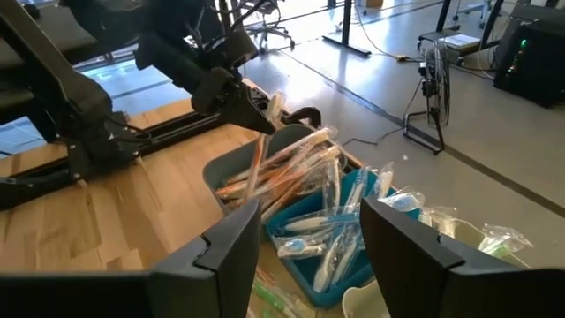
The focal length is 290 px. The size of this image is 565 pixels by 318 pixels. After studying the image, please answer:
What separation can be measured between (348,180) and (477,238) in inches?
6.74

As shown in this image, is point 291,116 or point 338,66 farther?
point 338,66

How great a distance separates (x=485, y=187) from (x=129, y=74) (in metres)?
3.257

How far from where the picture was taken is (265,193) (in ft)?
1.476

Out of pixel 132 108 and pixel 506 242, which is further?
pixel 132 108

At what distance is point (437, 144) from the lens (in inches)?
72.61

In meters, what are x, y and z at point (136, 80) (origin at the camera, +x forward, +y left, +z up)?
(2.833, 1.518, 0.777)

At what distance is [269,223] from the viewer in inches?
14.84

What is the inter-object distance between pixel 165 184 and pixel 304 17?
12.884 ft

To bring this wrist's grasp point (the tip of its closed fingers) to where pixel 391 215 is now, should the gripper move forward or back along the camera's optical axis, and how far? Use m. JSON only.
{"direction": "back", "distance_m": 0.023}

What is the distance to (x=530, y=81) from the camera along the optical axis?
2199mm

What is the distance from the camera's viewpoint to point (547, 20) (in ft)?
6.695

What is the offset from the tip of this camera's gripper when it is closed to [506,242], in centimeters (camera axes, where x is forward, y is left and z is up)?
(17.8, -21.2, -6.7)

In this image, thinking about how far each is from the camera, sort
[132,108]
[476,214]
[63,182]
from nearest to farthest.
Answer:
[63,182], [476,214], [132,108]

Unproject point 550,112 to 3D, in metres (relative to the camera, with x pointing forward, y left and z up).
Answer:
(2.101, -1.951, 0.341)

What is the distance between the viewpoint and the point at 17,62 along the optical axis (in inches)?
26.79

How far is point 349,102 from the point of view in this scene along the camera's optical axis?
2.339m

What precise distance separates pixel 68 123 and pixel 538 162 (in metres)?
2.266

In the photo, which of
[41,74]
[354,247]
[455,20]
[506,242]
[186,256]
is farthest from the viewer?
[455,20]

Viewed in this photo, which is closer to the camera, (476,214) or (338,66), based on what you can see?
(476,214)

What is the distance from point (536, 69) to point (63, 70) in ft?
9.366

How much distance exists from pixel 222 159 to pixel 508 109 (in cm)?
249.4

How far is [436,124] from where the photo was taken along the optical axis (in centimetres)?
168.7

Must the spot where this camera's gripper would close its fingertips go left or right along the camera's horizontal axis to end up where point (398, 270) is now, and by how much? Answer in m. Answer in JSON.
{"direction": "right", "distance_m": 0.019}

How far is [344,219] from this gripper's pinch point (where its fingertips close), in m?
0.271

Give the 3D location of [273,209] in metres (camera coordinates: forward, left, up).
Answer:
(0.438, 0.023, -0.078)

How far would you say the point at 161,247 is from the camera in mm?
427
